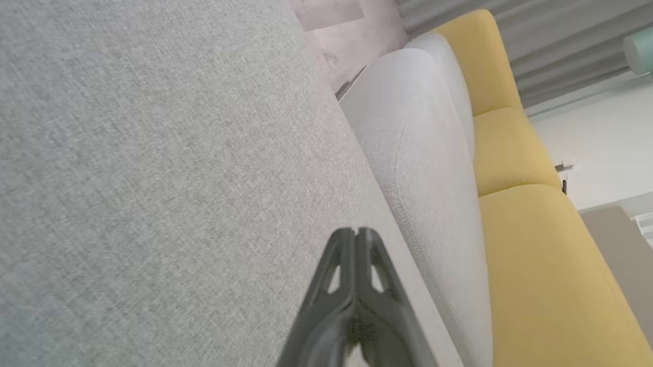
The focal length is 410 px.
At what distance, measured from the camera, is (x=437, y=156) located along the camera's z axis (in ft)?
2.695

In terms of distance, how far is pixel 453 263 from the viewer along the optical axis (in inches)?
27.51

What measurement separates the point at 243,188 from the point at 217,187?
0.68 inches

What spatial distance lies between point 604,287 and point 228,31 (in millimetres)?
1138

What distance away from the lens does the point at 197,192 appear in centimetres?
17.0

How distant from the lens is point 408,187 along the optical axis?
25.15 inches

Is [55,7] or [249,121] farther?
[249,121]

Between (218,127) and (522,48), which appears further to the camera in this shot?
(522,48)

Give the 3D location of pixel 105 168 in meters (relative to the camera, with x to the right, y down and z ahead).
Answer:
(-0.074, -0.005, 0.140)

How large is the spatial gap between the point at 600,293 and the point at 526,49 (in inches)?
112.57

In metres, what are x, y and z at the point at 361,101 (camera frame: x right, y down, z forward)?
(0.084, -0.195, 0.974)

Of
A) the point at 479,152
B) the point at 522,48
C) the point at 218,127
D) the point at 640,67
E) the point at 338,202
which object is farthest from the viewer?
the point at 522,48

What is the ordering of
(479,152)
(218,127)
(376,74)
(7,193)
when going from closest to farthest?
(7,193) < (218,127) < (376,74) < (479,152)

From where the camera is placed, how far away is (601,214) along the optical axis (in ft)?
5.640

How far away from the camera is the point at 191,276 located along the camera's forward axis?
6.08 inches

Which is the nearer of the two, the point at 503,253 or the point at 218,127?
the point at 218,127

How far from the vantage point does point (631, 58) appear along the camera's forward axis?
2728 mm

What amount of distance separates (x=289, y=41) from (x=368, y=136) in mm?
441

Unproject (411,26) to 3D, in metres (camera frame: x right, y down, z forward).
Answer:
(0.717, -1.327, 3.445)

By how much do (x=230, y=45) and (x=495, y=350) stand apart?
94.9cm

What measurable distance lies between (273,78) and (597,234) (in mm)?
1810

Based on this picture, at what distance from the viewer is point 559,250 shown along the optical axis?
3.780ft

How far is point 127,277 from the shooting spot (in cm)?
13.3
